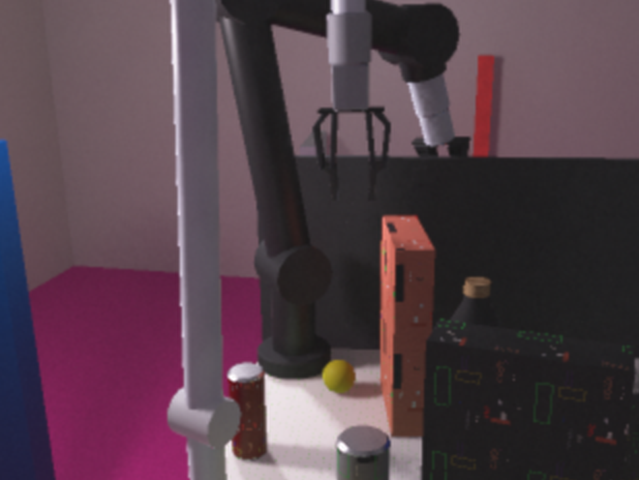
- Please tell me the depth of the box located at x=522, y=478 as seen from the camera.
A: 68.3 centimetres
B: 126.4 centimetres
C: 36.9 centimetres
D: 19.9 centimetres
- A: 68.3 centimetres
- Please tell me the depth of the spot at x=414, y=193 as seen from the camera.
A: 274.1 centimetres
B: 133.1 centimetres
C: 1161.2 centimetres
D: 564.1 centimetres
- B: 133.1 centimetres
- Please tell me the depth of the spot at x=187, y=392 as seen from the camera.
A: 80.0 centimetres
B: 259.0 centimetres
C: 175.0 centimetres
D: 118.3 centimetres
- A: 80.0 centimetres
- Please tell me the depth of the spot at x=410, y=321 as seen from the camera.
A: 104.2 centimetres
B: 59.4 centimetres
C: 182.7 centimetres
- A: 104.2 centimetres
